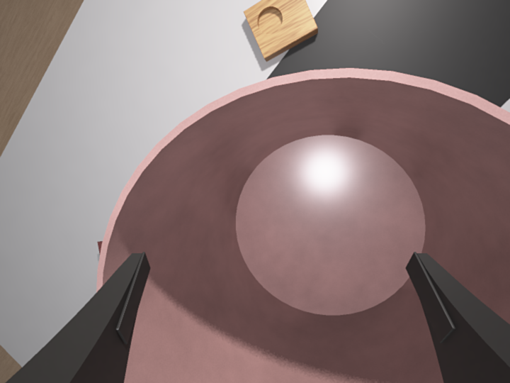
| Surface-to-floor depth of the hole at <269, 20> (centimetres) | 0.7 |
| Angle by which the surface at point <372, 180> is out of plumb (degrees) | 90 |
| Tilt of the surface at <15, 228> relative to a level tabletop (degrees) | 0 |
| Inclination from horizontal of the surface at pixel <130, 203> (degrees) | 90 |
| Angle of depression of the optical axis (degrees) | 75 |
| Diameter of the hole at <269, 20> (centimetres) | 2.7 |
